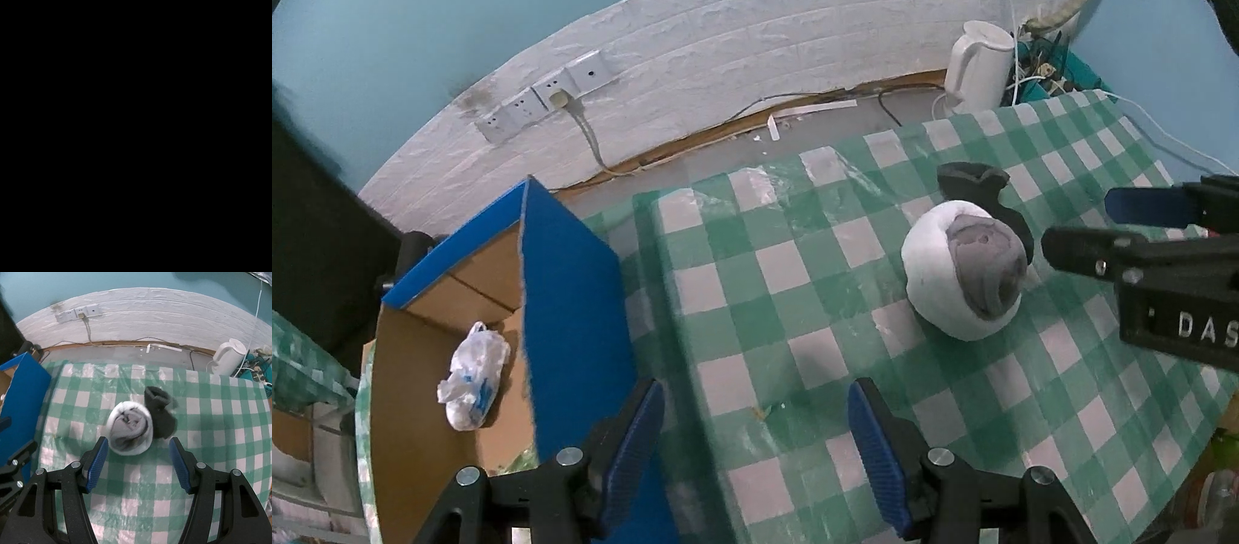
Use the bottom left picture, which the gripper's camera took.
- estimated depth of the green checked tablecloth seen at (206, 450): 22.2 centimeters
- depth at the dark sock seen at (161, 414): 21.6 centimeters
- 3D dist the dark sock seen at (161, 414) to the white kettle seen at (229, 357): 61.1 centimeters
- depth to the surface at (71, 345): 85.1 centimeters
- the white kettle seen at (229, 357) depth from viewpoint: 51.7 centimeters
